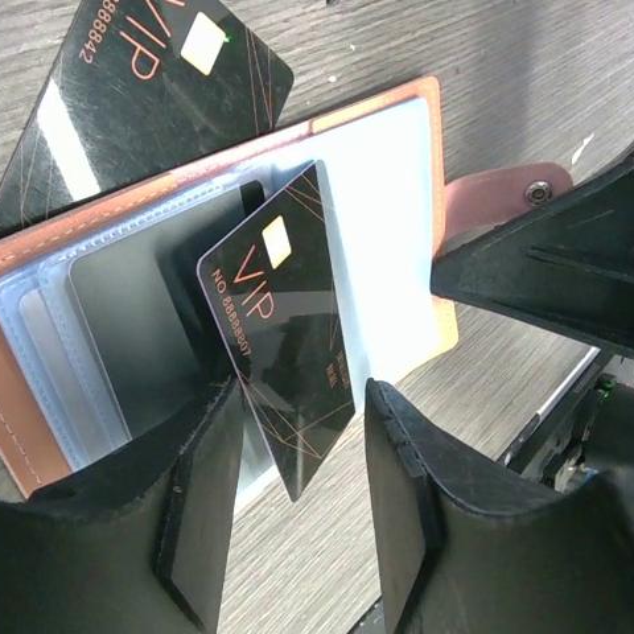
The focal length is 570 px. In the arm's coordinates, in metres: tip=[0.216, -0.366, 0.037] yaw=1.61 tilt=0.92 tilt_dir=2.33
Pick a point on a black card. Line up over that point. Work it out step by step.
Black card: pixel (266, 274)
Spot straight below the gripper: (267, 375)
Error right in the image ≈ 0.000 m
Error up in the image ≈ 0.028 m
Image right, in the arm's axes = (cos(yaw), sin(yaw)) = (cos(1.61), sin(1.61)) = (-0.039, 0.999)
Image up, in the arm's axes = (-sin(yaw), cos(yaw)) = (-0.999, -0.039)
Move = error right × image right + error up × image up = 0.000 × (-0.039, 0.999) + 0.028 × (-0.999, -0.039) = (-0.028, -0.001) m
Goal = tip + move = (0.216, -0.366) + (-0.028, -0.001) = (0.188, -0.367) m
Distance to move = √((-0.028)² + (-0.001)²) = 0.028 m
Lined up before moving (within 0.02 m)? 0.028 ≥ 0.02, so no
